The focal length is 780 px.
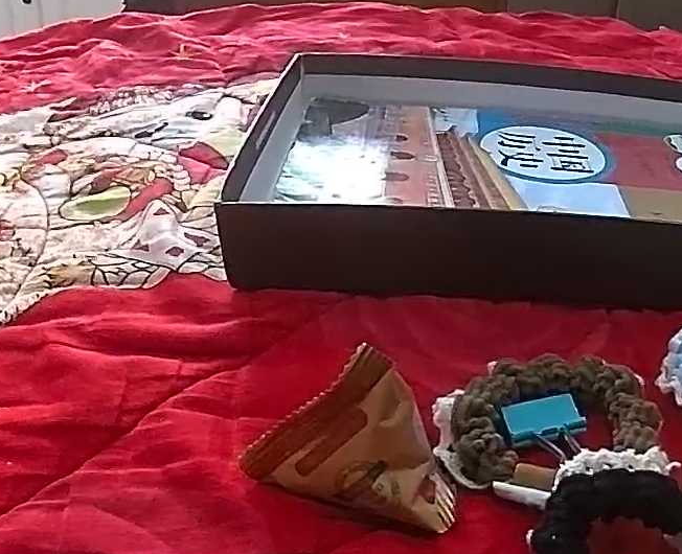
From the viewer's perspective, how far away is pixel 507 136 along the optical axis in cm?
45.6

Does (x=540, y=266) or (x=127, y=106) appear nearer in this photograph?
(x=540, y=266)

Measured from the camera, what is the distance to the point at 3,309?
32.5 cm

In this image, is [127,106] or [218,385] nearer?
[218,385]

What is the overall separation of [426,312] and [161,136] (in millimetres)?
246

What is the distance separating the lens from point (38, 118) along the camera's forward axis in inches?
20.47

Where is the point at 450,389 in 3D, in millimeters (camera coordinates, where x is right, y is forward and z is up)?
(39, 274, -40)

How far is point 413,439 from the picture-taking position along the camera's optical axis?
218mm

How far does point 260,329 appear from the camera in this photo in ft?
0.996

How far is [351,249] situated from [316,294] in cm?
2.5

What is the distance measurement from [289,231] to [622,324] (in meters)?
0.141

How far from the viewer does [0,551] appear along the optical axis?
0.213 metres

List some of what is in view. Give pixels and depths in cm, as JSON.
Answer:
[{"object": "teal binder clip", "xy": [541, 419], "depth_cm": 24.7}, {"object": "black box", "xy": [567, 257], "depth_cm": 30.6}]

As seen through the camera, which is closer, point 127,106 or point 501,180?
point 501,180

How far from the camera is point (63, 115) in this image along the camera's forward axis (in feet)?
1.718

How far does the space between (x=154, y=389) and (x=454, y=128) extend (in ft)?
0.869

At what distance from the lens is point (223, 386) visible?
0.276 meters

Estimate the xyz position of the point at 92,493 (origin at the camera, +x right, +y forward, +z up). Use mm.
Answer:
(-80, 233, -66)
